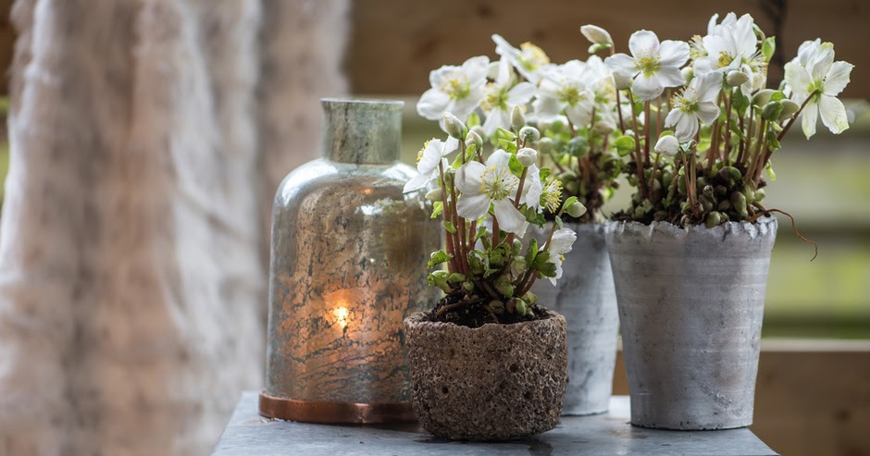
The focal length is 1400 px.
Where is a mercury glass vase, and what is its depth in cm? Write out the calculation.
Location: (345, 274)
Edge pixels: (331, 421), (365, 102)
Apparent span = √((365 − 331)² + (421 − 102)²) = 321 px
Real span ≈ 23.3 cm
Depth = focal length × real span ÷ apparent span = 1400 × 23.3 ÷ 321 = 101.6 cm
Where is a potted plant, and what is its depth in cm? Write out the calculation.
Location: (703, 213)
Edge pixels: (674, 427), (733, 13)
Apparent span = √((733 − 674)² + (427 − 13)²) = 418 px
Real span ≈ 28.9 cm
Depth = focal length × real span ÷ apparent span = 1400 × 28.9 ÷ 418 = 96.8 cm
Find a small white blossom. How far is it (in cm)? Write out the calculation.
Location: (819, 86)
Edge pixels: (811, 42), (832, 132)
Apparent span = √((832 − 811)² + (132 − 42)²) = 92 px
Real span ≈ 6.3 cm
Depth = focal length × real span ÷ apparent span = 1400 × 6.3 ÷ 92 = 95.9 cm
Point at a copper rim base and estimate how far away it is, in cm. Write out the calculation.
Location: (334, 412)
Edge pixels: (260, 408), (416, 415)
Apparent span = √((416 − 260)² + (415 − 408)²) = 156 px
Real span ≈ 11.3 cm
Depth = focal length × real span ÷ apparent span = 1400 × 11.3 ÷ 156 = 101.4 cm
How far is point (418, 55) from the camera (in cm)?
134.1
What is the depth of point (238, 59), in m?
1.303
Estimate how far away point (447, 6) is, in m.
1.342
